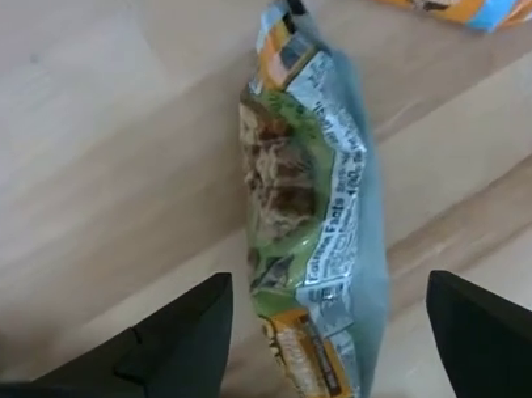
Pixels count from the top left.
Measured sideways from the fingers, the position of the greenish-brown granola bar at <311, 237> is 0.008 meters left.
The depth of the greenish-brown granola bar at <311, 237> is 0.114 meters.
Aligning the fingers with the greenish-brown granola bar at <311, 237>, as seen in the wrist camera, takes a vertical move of 0.012 meters up.
